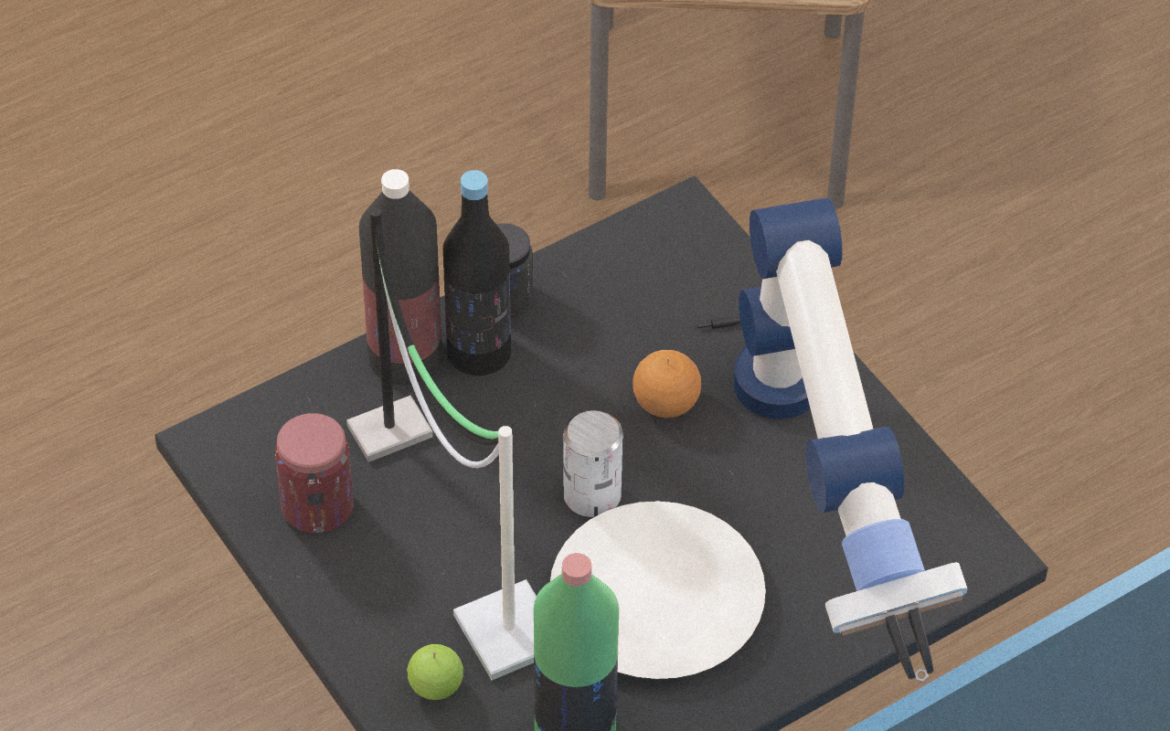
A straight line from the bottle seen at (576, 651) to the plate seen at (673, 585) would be 0.34 meters long.
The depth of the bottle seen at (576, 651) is 3.19 meters.
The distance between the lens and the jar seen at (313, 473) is 3.47 meters.
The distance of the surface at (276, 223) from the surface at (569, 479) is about 1.55 meters.
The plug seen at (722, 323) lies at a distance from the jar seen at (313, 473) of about 0.57 meters.
